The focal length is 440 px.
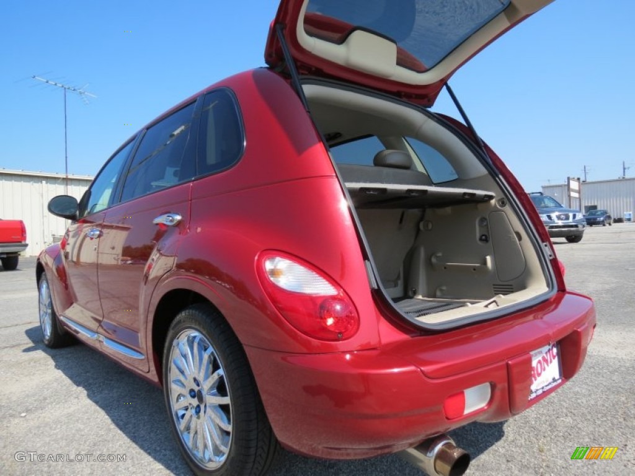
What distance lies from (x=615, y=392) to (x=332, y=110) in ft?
7.97

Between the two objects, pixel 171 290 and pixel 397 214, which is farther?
pixel 397 214

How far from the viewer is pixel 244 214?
168 centimetres

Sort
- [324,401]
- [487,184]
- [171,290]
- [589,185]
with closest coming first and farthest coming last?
[324,401] → [171,290] → [487,184] → [589,185]

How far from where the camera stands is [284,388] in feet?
4.69

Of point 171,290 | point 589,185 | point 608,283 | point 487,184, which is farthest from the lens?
point 589,185

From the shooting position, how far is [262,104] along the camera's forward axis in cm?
186

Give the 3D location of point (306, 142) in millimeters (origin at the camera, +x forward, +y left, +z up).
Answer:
(1675, 44, 364)

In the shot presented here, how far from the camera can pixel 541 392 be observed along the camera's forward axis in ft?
5.84

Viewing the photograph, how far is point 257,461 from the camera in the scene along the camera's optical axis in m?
1.60

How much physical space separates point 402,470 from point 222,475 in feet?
2.56

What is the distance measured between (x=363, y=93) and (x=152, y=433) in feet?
7.03

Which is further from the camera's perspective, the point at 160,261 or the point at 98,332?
the point at 98,332

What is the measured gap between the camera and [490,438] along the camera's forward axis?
85.7 inches

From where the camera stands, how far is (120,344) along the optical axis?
8.27ft

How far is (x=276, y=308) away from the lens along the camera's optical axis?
145 cm

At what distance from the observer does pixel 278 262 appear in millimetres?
1519

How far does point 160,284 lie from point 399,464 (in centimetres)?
134

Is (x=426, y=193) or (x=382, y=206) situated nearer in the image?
(x=426, y=193)

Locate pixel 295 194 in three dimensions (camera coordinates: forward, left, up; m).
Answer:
(1.58, 0.08, 0.15)

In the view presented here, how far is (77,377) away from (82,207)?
1393mm

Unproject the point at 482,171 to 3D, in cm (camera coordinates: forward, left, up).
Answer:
(264, -99, 40)

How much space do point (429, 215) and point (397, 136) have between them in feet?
1.95
